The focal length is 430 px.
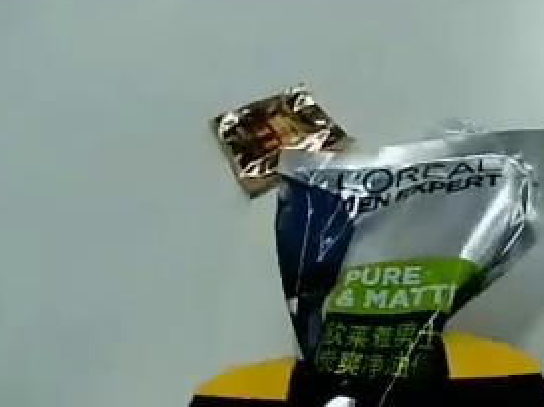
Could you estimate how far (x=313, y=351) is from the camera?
0.112 meters

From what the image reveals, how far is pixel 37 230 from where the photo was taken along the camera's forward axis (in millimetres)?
223

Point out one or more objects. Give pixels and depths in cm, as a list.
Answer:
- sachet (397, 250): 11.6 cm

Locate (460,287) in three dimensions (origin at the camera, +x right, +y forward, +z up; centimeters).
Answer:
(5.0, 10.6, -2.4)

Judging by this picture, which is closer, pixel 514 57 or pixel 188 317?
pixel 188 317

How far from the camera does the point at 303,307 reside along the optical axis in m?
0.121

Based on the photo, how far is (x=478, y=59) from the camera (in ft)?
0.858

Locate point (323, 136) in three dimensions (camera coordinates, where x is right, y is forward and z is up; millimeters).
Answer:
(28, 233, 37)

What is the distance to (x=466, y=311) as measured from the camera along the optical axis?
166mm

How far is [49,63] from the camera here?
13.02 inches

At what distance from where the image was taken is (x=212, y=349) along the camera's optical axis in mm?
173

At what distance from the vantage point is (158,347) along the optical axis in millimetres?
177

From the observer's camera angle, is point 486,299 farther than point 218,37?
No

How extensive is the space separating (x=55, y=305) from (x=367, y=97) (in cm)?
21.5

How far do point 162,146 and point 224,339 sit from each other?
0.125 metres

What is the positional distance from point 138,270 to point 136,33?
0.228 meters

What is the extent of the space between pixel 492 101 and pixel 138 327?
0.239m

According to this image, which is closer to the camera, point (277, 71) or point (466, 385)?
point (466, 385)
